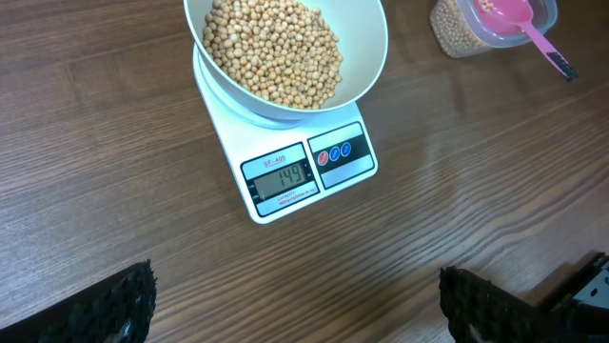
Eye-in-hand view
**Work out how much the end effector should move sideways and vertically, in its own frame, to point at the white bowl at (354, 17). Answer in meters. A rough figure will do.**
right: 0.05 meters, up: 0.08 meters

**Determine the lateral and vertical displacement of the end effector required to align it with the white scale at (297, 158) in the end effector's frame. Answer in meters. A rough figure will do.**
left: 0.01 meters, down: 0.05 meters

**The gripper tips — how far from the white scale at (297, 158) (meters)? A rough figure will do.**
0.22 meters

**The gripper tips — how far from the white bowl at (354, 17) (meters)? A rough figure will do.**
0.27 meters

